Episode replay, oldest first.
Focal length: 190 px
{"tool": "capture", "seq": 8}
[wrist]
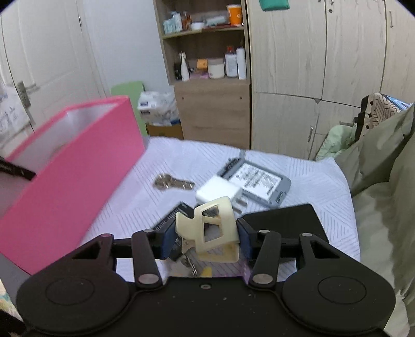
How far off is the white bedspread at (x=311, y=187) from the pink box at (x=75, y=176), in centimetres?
30.8 centimetres
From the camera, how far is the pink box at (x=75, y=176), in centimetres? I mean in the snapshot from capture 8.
19.4 centimetres
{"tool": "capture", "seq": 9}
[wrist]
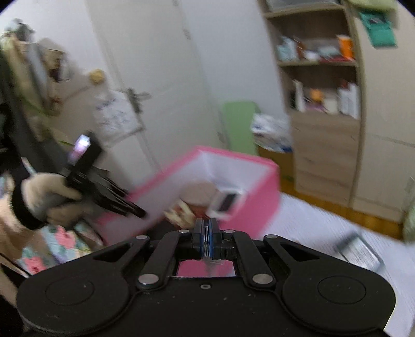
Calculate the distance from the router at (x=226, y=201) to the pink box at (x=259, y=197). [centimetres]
11.8 centimetres
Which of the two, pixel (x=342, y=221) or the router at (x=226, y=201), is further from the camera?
The router at (x=226, y=201)
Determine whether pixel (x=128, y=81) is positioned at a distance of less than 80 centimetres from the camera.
No
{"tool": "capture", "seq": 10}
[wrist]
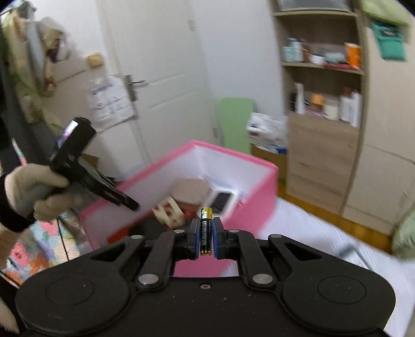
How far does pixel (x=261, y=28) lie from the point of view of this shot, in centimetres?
103.4 centimetres
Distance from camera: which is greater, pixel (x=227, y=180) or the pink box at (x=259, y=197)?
Pixel (x=227, y=180)
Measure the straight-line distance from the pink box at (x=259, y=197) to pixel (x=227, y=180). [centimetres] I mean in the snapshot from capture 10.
13.1 centimetres
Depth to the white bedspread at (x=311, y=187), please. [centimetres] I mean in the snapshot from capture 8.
24.3 centimetres
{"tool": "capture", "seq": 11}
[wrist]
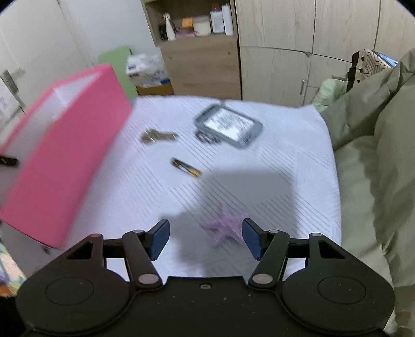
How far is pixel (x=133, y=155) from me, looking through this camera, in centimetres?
27.1 centimetres
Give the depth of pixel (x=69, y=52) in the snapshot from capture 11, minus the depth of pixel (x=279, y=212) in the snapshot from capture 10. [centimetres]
70.4 centimetres
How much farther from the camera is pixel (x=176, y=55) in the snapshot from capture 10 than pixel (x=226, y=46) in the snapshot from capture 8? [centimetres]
33.9 centimetres
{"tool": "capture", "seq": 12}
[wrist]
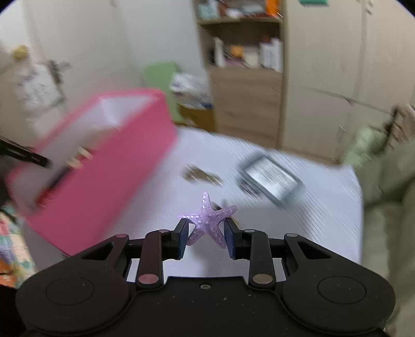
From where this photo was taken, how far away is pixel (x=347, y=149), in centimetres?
92.7 centimetres
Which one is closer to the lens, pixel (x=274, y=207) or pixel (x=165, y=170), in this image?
Pixel (x=274, y=207)
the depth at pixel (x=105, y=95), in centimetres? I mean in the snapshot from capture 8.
158.7 centimetres
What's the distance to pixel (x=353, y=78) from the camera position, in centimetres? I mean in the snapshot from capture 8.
66.7 centimetres
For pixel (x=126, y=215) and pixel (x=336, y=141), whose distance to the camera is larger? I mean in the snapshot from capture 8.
Pixel (x=336, y=141)
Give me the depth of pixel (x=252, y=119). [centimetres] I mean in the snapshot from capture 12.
116.1 centimetres
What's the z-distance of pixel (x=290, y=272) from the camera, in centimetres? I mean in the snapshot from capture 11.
15.2 centimetres
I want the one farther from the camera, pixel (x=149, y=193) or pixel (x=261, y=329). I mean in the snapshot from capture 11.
Pixel (x=149, y=193)
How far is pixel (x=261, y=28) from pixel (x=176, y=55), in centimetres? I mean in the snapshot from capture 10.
72.1 centimetres
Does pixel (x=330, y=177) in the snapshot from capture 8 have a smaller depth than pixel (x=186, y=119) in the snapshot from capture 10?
Yes
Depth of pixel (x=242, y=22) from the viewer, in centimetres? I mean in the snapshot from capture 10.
108.8 centimetres
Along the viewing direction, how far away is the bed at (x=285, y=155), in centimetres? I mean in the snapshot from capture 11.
23.6 centimetres
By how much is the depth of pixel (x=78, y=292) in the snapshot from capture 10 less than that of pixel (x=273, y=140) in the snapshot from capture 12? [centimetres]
115.6 centimetres
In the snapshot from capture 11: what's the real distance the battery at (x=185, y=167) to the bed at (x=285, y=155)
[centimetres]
13.1 centimetres
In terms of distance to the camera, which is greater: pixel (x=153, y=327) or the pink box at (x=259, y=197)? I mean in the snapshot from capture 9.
The pink box at (x=259, y=197)
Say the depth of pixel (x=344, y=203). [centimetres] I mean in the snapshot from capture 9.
106.3 centimetres
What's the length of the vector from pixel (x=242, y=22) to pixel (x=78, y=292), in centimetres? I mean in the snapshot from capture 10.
164.8 centimetres
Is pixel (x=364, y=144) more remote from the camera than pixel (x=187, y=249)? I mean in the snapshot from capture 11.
Yes
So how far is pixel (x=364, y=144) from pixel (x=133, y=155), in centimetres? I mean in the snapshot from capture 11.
37.6 centimetres
